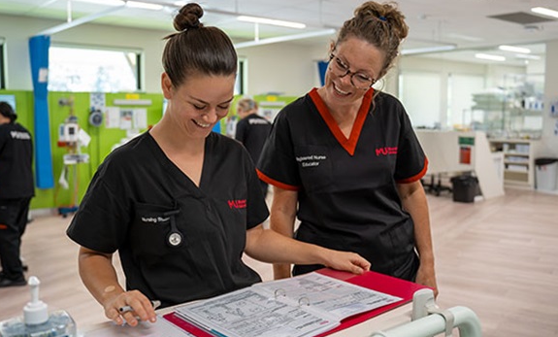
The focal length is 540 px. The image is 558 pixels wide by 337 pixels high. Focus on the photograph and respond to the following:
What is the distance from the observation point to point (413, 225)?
1836 millimetres

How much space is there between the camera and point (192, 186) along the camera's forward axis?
1.25 m

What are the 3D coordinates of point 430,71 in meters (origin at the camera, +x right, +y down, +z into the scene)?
(3.62, -2.32, 12.94)

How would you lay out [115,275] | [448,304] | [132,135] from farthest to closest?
[132,135] → [448,304] → [115,275]

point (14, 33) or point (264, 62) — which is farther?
point (264, 62)

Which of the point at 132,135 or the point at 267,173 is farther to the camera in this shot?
the point at 132,135

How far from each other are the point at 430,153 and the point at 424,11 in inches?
91.8

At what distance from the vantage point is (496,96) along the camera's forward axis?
406 inches

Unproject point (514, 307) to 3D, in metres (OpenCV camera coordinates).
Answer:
(1.63, 0.96, 3.75)

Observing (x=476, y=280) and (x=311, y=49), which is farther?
(x=311, y=49)

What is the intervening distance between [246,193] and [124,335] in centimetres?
51

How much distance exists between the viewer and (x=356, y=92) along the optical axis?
1614 millimetres

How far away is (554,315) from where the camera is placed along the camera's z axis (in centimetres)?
360

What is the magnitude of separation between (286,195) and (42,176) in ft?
20.2

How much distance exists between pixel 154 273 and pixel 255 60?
9.42m

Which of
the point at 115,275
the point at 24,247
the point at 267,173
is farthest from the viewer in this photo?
the point at 24,247

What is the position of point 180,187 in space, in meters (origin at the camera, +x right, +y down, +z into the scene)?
(-0.22, 0.04, 1.24)

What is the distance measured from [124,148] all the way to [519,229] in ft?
19.5

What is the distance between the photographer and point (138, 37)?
8981 millimetres

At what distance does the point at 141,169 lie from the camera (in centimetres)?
122

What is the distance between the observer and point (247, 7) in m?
7.27

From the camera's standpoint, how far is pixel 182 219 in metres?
1.22

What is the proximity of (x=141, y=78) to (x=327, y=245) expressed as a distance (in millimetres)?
8076
